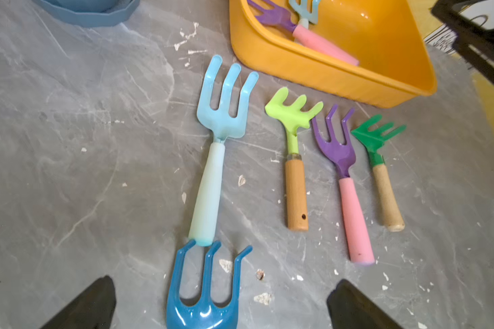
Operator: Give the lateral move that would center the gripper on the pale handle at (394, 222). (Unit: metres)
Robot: Right 0.24 metres
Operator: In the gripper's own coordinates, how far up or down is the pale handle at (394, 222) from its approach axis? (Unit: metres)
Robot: Down 0.11 metres
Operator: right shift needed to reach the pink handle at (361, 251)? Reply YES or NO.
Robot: YES
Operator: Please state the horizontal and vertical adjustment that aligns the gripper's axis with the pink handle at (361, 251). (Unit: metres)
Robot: Right 0.17 metres, down 0.12 metres
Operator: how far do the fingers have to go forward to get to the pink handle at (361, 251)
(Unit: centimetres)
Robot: ~14 centimetres
